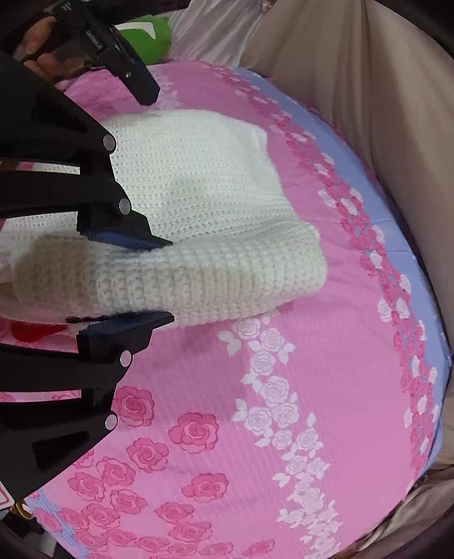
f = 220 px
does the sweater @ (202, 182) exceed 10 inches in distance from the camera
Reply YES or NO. NO.
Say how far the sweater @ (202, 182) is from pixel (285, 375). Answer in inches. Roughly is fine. 7 inches.
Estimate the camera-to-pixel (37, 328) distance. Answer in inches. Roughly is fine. 5 inches.
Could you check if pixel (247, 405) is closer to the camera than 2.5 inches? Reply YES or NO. NO.
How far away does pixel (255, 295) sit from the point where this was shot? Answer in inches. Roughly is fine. 5 inches.
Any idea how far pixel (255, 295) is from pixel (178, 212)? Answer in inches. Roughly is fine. 3 inches.
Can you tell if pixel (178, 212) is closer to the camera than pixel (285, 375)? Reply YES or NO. YES.
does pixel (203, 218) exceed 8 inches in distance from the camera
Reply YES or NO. NO.
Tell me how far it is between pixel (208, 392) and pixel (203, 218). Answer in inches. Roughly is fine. 5 inches.
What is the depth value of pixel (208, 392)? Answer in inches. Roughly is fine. 6 inches.
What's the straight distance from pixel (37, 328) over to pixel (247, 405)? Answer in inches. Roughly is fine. 7 inches.
